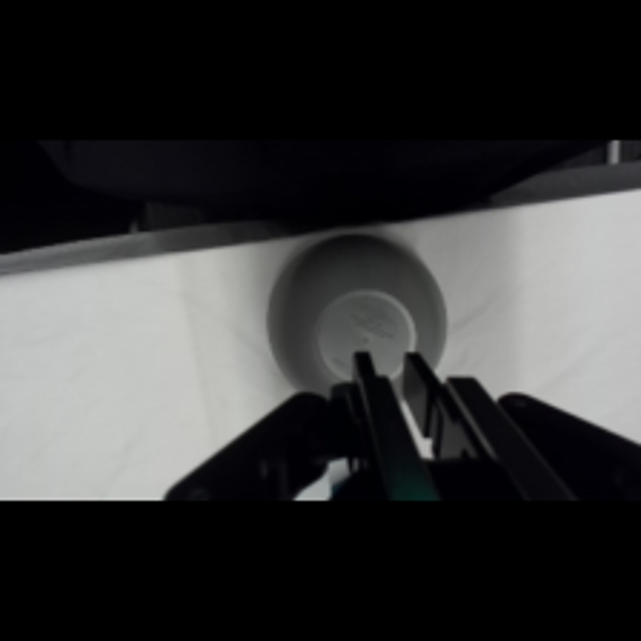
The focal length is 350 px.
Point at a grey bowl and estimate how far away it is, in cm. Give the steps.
Location: (344, 296)
Edges: (271, 327), (439, 294)
Apparent span = √((439 − 271)² + (327 − 294)²) = 171 px
Physical span ≈ 15.2 cm
Distance = focal length × physical span ÷ apparent span = 350 × 15.2 ÷ 171 = 31.1 cm
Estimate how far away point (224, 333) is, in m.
0.337
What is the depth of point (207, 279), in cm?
32.7
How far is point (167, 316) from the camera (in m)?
0.332
